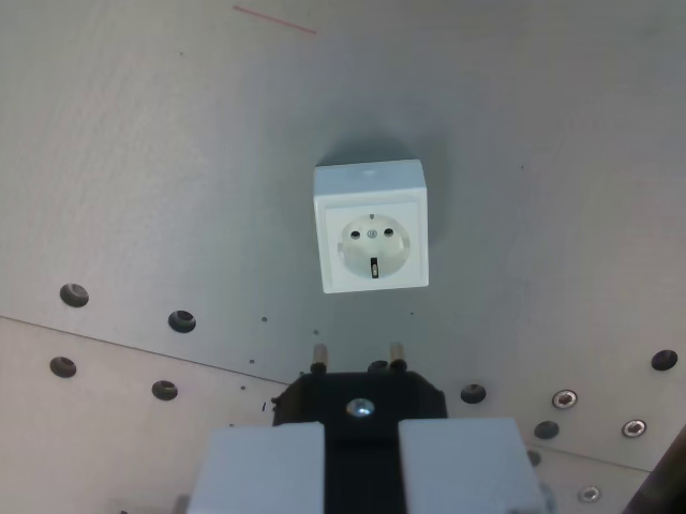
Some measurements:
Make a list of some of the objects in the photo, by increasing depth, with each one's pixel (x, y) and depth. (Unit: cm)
white power socket: [371, 217], 35.0 cm
silver metal screw: [564, 398], 46.0 cm
silver metal screw: [632, 428], 47.1 cm
silver metal screw: [588, 494], 50.0 cm

